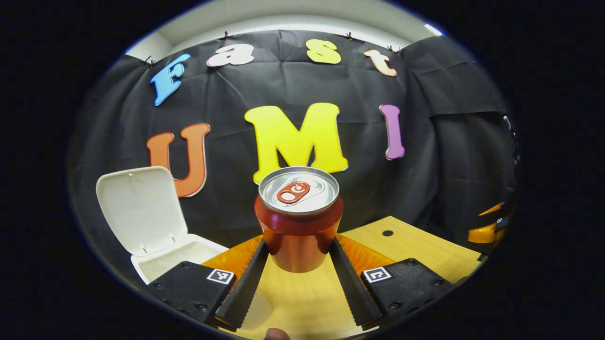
Looking through the camera, the lid at (x=299, y=188) is about 0.098m away.
Measured across, the lid at (x=299, y=188) comes to 0.052m.
The can is at a depth of 0.085m.
